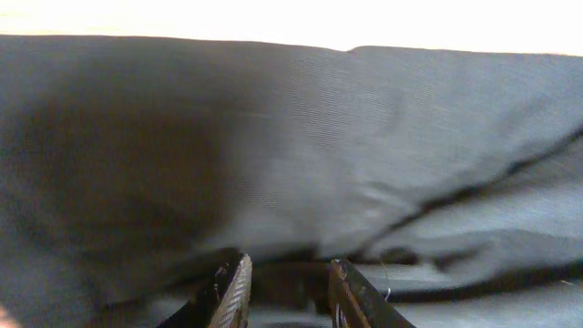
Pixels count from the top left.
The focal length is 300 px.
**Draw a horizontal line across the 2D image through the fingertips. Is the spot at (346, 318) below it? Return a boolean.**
true

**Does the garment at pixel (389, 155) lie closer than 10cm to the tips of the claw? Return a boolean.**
true

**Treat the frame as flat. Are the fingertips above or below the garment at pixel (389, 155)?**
below

